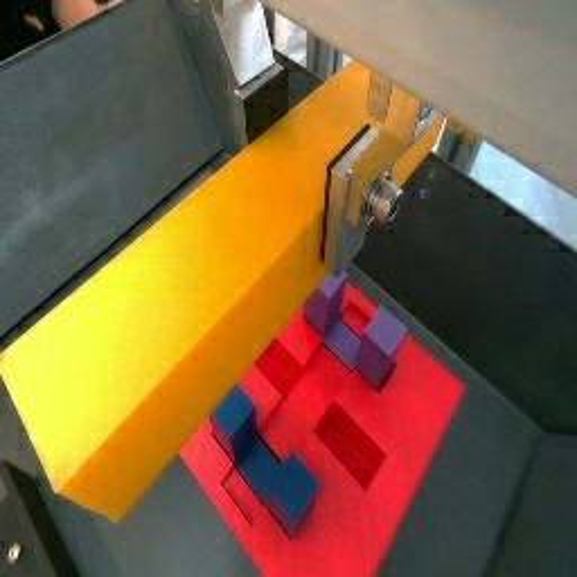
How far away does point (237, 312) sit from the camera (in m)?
0.107

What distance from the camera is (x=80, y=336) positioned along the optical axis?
0.311 feet

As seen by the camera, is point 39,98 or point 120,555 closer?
point 120,555

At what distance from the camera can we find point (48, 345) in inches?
3.67

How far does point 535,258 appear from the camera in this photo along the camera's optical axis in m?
0.325

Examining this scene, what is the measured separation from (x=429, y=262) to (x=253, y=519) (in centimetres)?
28.1

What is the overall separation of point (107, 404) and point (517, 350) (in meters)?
0.416

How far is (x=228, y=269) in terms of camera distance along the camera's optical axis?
0.108 meters

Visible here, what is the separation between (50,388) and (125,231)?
472 millimetres

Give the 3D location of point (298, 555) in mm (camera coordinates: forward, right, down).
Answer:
(295, 14, 170)

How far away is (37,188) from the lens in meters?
0.459

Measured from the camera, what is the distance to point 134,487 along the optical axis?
0.343 ft

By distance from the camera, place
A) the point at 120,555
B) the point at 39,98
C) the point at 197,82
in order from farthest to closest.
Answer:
the point at 197,82 → the point at 39,98 → the point at 120,555

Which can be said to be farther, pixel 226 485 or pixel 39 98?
pixel 39 98

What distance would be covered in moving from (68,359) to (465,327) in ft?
1.375

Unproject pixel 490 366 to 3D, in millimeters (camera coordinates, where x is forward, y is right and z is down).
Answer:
(409, 244, 69)

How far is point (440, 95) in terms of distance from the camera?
0.058 meters

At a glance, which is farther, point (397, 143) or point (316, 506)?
point (316, 506)

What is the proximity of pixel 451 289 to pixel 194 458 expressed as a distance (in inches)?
12.19

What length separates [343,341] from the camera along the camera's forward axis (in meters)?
0.395

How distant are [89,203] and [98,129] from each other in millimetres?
81

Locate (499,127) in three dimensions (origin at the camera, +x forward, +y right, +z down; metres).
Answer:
(0.053, 0.033, -0.018)

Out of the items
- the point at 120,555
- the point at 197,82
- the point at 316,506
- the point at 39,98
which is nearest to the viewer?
the point at 316,506
